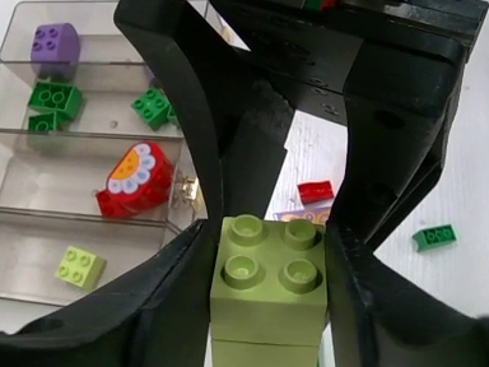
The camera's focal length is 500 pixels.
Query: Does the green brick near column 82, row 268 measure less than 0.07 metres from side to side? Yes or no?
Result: yes
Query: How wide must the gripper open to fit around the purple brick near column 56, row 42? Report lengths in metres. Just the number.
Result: 0.051
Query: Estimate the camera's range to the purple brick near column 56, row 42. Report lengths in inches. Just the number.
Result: 21.3
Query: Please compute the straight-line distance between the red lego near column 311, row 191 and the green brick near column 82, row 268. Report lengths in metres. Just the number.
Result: 0.228
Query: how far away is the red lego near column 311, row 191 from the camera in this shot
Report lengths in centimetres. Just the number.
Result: 47.2
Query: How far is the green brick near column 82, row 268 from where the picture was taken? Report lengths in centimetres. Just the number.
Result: 46.7
